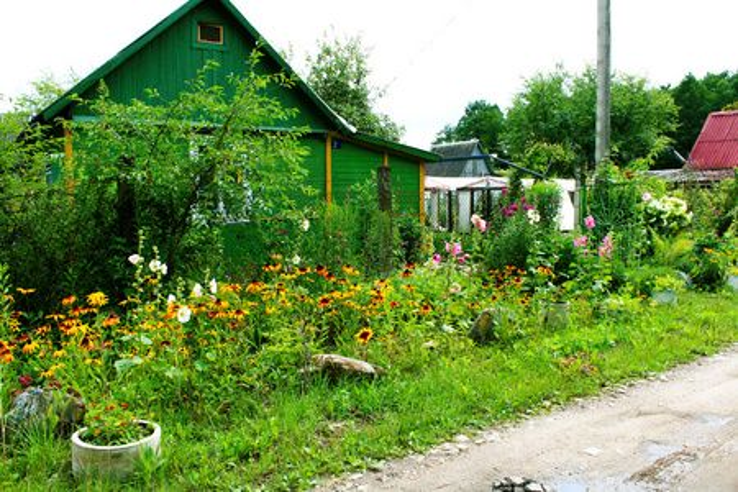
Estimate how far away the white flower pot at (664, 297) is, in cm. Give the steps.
Edge pixels: (651, 295), (677, 298)
True span ≈ 32.2 cm
Span in pixels = √((677 − 651)² + (298 − 295)²) = 26 px
Focal length ≈ 570 px
Distance = focal length × true span ÷ span in pixels = 570 × 32.2 ÷ 26 = 705.9 cm
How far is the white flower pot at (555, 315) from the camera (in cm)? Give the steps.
Edge pixels: (556, 302), (556, 328)
True span ≈ 26.8 cm
Span in pixels = 328 − 302 = 26 px
Distance = focal length × true span ÷ span in pixels = 570 × 26.8 ÷ 26 = 587.5 cm
